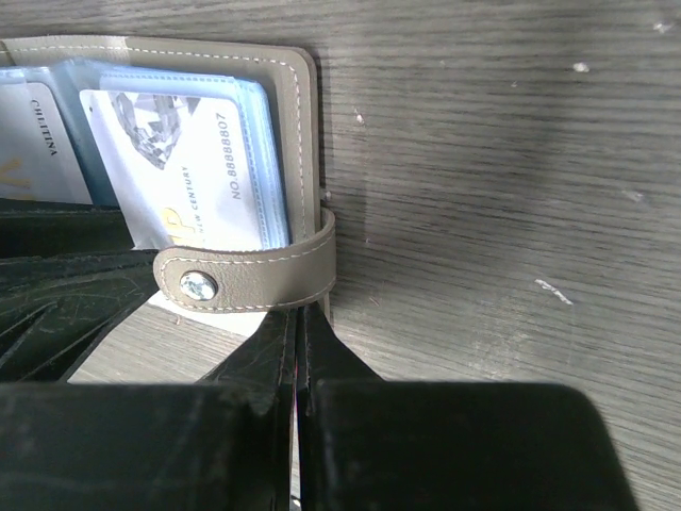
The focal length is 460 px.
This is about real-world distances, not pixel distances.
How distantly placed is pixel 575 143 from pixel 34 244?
0.487 feet

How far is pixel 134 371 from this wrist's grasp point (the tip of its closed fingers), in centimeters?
15.3

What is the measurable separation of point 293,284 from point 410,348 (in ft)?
0.162

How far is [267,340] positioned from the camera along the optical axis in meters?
0.104

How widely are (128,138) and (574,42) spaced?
0.362 ft

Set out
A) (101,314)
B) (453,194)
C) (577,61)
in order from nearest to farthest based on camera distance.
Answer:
(577,61) → (453,194) → (101,314)

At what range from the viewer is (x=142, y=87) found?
4.59 inches

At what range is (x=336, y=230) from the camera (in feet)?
0.429

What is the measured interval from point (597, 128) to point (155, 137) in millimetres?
105

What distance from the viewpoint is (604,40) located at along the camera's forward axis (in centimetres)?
8.2

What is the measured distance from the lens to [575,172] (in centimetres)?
9.6

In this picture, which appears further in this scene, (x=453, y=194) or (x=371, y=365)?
(x=371, y=365)

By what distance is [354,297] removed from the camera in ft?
0.469

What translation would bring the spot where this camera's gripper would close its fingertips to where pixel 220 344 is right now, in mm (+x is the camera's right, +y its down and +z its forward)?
(-37, 21, 45)

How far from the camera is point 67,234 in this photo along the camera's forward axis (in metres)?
0.141

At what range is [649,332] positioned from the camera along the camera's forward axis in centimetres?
10.9

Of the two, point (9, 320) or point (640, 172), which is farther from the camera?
point (9, 320)

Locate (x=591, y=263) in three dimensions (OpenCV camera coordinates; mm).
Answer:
(55, 2, 105)

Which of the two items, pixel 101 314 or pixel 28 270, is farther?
pixel 101 314

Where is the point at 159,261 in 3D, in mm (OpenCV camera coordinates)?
(-45, 1, 112)

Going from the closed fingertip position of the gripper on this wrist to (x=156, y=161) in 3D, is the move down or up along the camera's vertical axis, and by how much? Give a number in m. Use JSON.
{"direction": "up", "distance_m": 0.044}

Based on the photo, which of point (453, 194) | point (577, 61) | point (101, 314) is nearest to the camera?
point (577, 61)

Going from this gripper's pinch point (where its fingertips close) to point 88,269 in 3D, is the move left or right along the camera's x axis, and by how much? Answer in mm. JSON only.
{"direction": "left", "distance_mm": 58}

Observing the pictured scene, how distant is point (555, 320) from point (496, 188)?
38 millimetres

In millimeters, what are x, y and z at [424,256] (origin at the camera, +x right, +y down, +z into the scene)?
(22, 0, 123)

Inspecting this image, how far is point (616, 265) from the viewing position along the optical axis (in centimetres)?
10.3

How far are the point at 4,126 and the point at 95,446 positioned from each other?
0.143 meters
